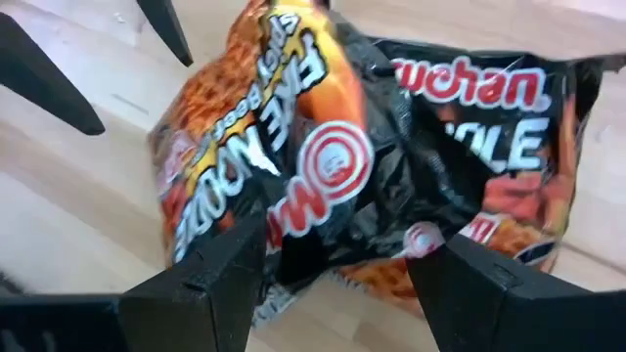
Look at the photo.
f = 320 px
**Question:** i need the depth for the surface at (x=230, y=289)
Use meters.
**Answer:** About 0.067 m

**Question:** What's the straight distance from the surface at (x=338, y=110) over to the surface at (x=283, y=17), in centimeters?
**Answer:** About 4.4 cm

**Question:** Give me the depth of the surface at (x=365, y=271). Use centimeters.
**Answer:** About 9.8 cm

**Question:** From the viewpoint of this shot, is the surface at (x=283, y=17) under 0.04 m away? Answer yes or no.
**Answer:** No

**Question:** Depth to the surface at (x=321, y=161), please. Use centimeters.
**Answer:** About 8.7 cm

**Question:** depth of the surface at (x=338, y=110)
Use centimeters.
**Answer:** About 8.8 cm

